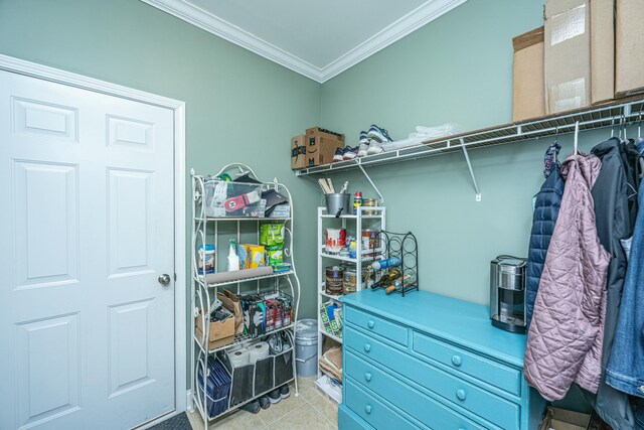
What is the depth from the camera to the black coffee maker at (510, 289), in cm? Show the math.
Opposite edges: (508, 255), (507, 331)
Real size across the view ≈ 37.7 cm
Apparent size = √((508 − 507)² + (331 − 255)²) = 76 px
Focal length ≈ 270 px
Depth = focal length × real size / apparent size = 270 × 37.7 / 76 = 133.9 cm
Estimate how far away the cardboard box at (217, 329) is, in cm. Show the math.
Opposite edges: (194, 330), (235, 330)
Real size across the view ≈ 26.7 cm
Apparent size = 235 − 194 = 41 px
Depth = focal length × real size / apparent size = 270 × 26.7 / 41 = 175.8 cm
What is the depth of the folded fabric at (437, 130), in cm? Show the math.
Opposite edges: (415, 132), (459, 128)
Real size across the view ≈ 26.7 cm
Apparent size = √((459 − 415)² + (132 − 128)²) = 44 px
Depth = focal length × real size / apparent size = 270 × 26.7 / 44 = 163.8 cm
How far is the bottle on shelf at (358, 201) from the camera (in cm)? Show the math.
Opposite edges: (357, 191), (357, 214)
Real size across the view ≈ 17.9 cm
Apparent size = 214 − 191 = 23 px
Depth = focal length × real size / apparent size = 270 × 17.9 / 23 = 210.1 cm
